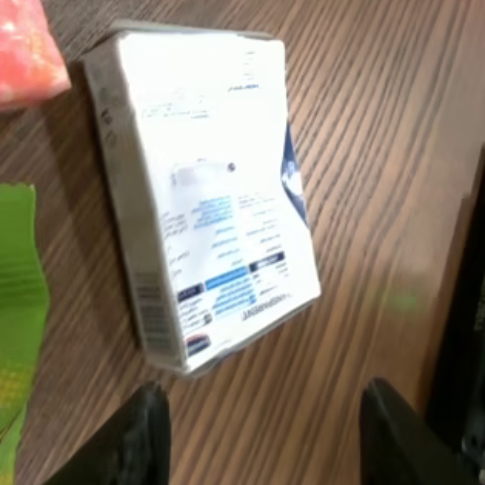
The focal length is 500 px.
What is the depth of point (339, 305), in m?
0.262
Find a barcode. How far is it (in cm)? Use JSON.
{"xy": [160, 339], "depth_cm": 17.0}
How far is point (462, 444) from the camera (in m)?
0.300
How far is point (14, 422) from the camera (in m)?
0.101
